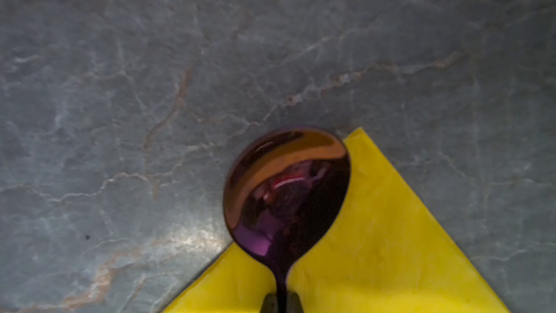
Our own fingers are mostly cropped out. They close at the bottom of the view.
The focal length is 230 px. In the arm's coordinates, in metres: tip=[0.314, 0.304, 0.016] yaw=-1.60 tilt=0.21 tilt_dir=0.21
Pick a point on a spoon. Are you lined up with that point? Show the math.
Spoon: pixel (286, 186)
Going straight down, the gripper lands at: (277, 300)
Offset right in the image ≈ 0.004 m
Offset up in the image ≈ 0.050 m
Image right, in the arm's axes = (cos(yaw), sin(yaw)) = (cos(-1.60), sin(-1.60)) = (-0.029, -1.000)
Image up, in the arm's axes = (-sin(yaw), cos(yaw)) = (1.000, -0.029)
Move = offset right * image right + offset up * image up = 0.004 * (-0.029, -1.000) + 0.050 * (1.000, -0.029) = (0.050, -0.005) m
Target = tip + move = (0.314, 0.304) + (0.050, -0.005) = (0.364, 0.299) m
Length of the move = sqrt(0.050^2 + (-0.005)^2) = 0.050 m
Lined up (within 0.02 m)? 0.050 >= 0.02, so no
